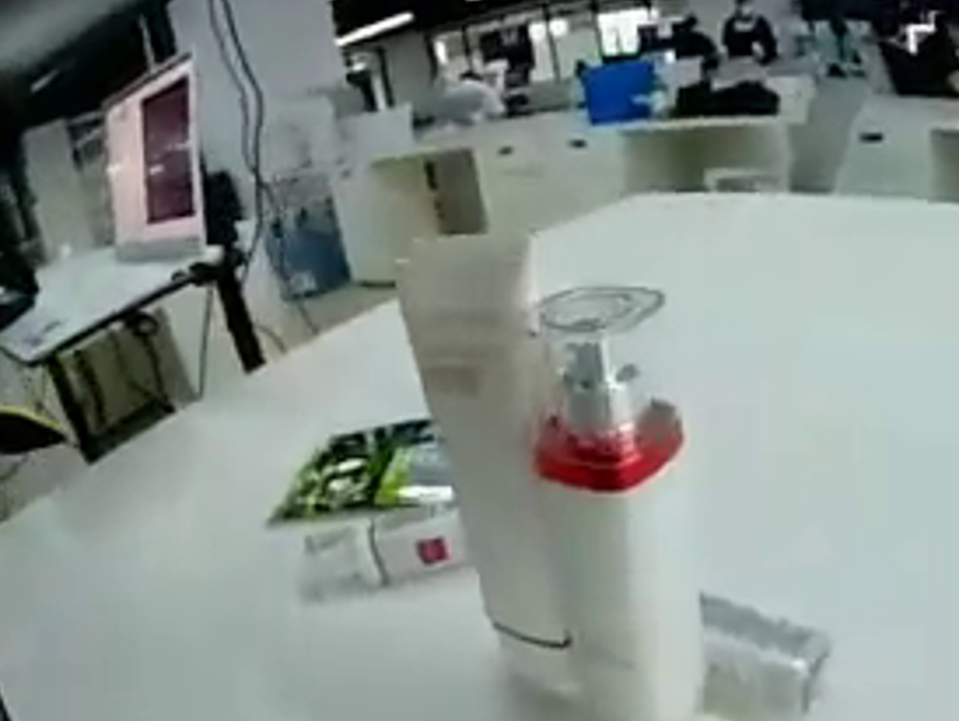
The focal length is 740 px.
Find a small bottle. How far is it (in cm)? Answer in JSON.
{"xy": [610, 446], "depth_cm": 21.1}
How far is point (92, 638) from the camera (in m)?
0.379
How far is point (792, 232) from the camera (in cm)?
88.7
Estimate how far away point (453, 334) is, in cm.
23.3
